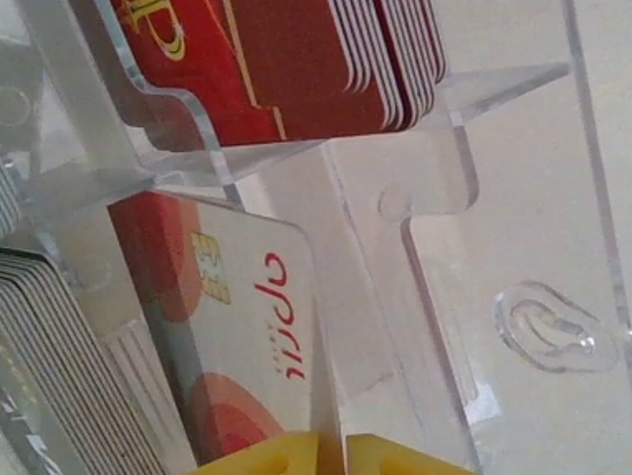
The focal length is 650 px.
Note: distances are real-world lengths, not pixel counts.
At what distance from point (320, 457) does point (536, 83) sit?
0.166 meters

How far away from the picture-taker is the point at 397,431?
8.36 inches

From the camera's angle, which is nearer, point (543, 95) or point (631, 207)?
point (543, 95)

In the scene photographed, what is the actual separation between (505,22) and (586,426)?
6.55 inches

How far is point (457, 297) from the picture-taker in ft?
0.727

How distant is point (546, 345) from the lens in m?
0.246

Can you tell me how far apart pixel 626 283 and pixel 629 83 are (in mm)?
79

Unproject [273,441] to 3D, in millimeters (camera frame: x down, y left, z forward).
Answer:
(27, 5, 86)

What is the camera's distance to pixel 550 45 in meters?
0.216

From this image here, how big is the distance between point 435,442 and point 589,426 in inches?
3.32

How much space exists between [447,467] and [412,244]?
5.20 inches

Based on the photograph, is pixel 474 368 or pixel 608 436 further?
pixel 608 436

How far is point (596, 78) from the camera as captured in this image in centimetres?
22.9

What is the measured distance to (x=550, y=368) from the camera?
249 millimetres

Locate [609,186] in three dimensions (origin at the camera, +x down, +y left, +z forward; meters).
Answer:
(-0.019, -0.111, 0.243)

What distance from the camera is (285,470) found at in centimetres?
8.0

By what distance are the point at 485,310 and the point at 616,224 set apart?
68 millimetres

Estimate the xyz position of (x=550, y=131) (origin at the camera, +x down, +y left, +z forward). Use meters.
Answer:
(-0.037, -0.082, 0.225)

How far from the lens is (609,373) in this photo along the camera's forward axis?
0.265 metres

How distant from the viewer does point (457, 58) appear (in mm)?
199
